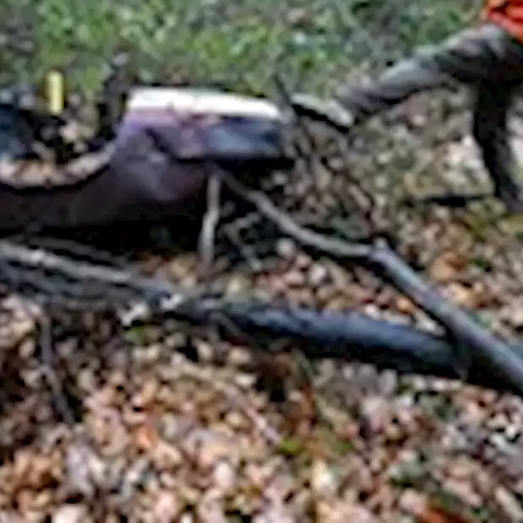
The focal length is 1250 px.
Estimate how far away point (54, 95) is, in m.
6.180
